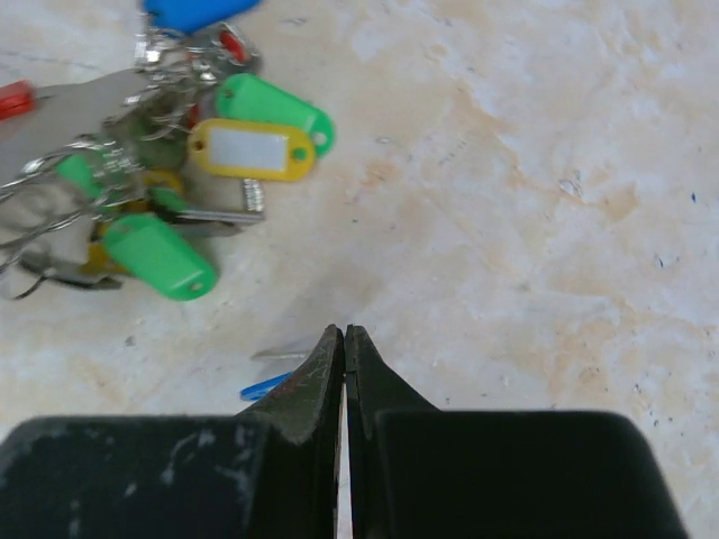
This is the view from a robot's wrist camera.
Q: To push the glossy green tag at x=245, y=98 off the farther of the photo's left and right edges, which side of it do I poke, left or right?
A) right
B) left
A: B
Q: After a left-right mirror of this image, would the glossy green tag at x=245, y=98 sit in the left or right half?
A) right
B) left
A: A
